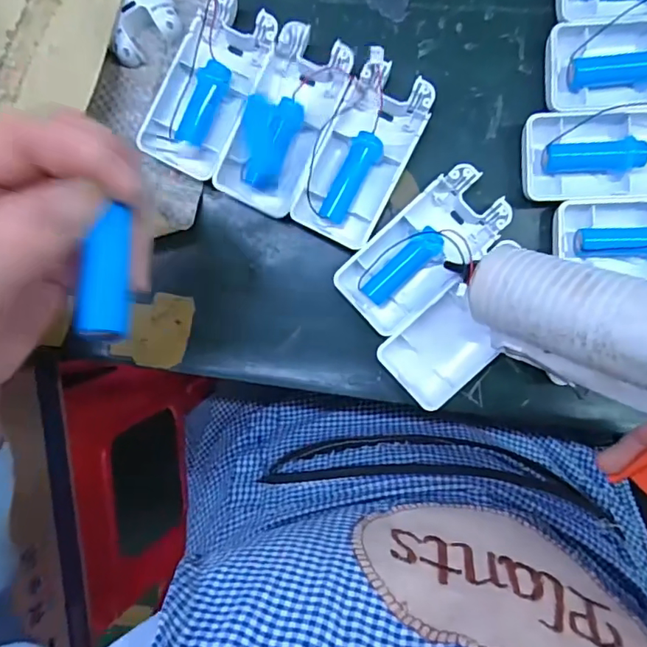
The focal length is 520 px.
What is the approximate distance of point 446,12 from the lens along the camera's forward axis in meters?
0.275

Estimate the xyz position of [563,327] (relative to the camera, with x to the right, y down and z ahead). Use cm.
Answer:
(9.5, 0.2, 20.3)

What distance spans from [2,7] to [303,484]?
1.012 feet

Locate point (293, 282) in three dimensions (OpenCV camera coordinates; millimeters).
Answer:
(-17, -23, 288)

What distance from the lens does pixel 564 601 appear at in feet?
0.724

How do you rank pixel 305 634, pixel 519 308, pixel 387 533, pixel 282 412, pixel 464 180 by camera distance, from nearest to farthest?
pixel 305 634 → pixel 519 308 → pixel 387 533 → pixel 464 180 → pixel 282 412

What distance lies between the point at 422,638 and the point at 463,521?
3.14 inches

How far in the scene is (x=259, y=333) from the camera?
0.290 m

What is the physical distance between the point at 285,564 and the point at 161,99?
237mm

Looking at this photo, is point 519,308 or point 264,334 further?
point 264,334

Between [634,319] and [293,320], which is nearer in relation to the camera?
[634,319]

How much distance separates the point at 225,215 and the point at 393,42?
131 millimetres

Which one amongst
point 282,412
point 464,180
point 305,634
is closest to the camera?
point 305,634

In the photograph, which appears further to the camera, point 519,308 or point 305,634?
point 519,308

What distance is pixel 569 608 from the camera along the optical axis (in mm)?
217

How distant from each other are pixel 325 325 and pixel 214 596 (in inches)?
5.69

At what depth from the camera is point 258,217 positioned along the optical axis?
0.288 metres

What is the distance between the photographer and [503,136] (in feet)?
0.909

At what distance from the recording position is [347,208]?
27.7 cm

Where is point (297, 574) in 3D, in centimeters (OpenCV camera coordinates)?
(-1.1, 10.1, 20.7)

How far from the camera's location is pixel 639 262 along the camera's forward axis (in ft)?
0.897

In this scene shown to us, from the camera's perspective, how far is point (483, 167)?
0.913 feet

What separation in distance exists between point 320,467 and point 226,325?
0.125 meters
